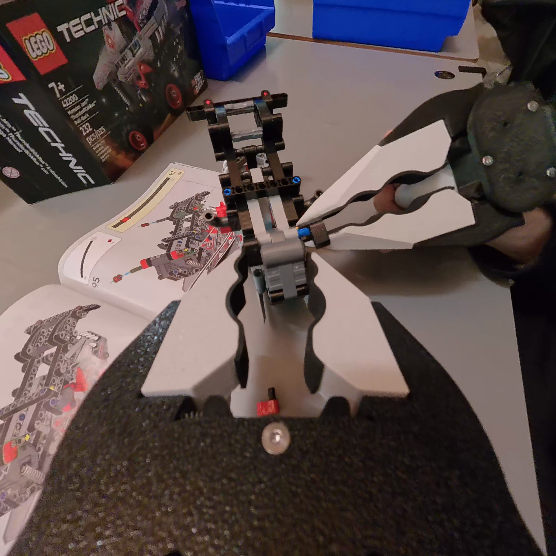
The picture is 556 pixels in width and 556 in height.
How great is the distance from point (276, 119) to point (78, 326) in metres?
0.215

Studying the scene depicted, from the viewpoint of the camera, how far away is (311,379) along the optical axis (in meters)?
0.078

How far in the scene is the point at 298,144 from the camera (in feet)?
1.053

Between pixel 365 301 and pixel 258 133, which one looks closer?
pixel 365 301

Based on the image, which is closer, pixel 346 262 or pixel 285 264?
pixel 285 264

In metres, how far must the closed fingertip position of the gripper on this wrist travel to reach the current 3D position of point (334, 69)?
0.482

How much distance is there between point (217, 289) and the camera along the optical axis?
0.101 meters

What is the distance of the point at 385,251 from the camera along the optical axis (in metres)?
0.223

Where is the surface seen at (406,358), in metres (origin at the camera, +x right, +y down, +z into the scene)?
(0.039, 0.025, 0.072)

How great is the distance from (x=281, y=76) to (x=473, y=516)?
1.834 ft

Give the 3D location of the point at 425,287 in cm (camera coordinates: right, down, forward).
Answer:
(13.4, 0.9, 21.2)

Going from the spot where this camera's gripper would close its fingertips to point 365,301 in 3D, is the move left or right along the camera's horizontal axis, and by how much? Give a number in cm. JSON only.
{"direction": "right", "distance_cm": 3.5}

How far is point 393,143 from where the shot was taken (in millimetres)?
135

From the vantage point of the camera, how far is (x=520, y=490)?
0.466 ft

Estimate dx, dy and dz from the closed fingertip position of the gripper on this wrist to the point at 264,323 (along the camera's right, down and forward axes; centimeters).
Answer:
(-1.1, 5.3, 4.2)

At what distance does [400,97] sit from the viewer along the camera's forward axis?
1.265 feet

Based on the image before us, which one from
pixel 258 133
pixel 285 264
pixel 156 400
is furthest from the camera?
pixel 258 133

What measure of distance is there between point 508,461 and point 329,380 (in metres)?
0.178

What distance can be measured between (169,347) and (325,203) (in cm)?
11.0

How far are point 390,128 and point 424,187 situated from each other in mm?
240

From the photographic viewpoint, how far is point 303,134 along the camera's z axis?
333mm

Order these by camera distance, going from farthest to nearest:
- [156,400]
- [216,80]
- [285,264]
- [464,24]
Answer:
[464,24]
[216,80]
[285,264]
[156,400]

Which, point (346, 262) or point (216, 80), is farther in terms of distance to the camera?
point (216, 80)

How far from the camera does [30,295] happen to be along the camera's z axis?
0.190m

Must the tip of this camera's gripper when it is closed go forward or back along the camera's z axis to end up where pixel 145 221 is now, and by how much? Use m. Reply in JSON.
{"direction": "forward", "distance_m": 0.092}

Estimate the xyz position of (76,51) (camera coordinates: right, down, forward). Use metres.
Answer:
(-0.183, -0.205, 0.211)

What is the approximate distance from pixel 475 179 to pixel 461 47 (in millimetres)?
609
